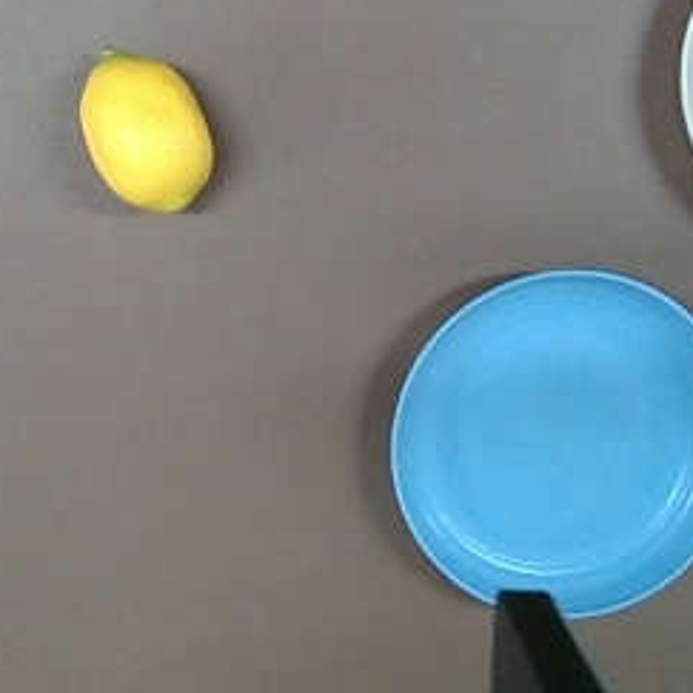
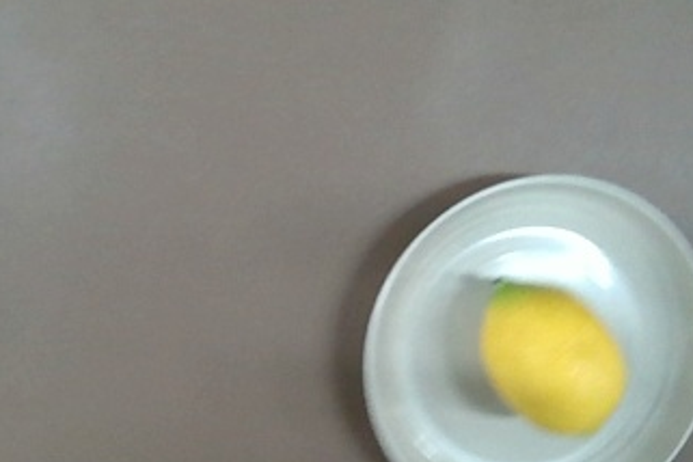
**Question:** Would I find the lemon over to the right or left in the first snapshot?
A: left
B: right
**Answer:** A

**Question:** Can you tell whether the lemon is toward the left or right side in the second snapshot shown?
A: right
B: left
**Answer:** A

